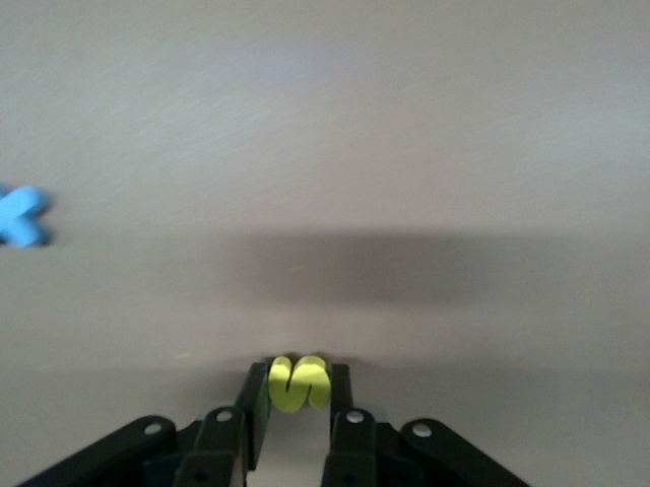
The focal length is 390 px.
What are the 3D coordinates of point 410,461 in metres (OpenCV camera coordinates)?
(0.022, 0.058, 0.104)

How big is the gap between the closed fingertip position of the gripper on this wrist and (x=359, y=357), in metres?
0.027

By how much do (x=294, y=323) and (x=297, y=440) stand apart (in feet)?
0.177

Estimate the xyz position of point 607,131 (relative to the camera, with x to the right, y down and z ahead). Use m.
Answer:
(0.115, -0.047, 0.160)

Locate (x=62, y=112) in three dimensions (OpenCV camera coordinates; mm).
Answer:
(-103, -52, 151)

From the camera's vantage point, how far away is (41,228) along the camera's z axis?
6.06 inches

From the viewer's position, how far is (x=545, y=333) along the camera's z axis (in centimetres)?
17.0

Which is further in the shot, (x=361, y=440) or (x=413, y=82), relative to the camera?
(x=413, y=82)

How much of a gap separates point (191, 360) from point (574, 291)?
0.166 meters

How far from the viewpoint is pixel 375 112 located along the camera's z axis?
0.155 metres

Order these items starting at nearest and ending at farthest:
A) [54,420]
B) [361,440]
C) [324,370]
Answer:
[361,440], [324,370], [54,420]

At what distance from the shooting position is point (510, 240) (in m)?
0.164

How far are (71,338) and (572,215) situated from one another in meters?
0.216

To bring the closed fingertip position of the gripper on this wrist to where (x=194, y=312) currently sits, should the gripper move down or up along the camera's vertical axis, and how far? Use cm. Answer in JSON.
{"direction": "up", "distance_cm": 3.2}

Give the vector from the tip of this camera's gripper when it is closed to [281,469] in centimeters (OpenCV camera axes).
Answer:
(-0.9, 4.0, 0.9)

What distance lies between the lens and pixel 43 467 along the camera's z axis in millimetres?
169

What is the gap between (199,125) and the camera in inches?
6.03

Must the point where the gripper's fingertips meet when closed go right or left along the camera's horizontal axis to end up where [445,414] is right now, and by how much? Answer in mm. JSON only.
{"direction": "right", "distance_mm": 63}

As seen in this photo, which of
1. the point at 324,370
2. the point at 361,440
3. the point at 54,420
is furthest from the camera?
the point at 54,420

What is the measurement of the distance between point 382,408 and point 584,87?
0.518 ft

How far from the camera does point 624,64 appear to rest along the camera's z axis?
0.515 feet

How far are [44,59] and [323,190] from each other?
117 mm

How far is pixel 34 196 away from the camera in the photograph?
0.147m

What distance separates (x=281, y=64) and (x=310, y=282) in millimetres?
87

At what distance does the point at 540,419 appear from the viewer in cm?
17.5

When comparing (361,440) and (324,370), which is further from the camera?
(324,370)

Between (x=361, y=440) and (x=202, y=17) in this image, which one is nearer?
(x=361, y=440)
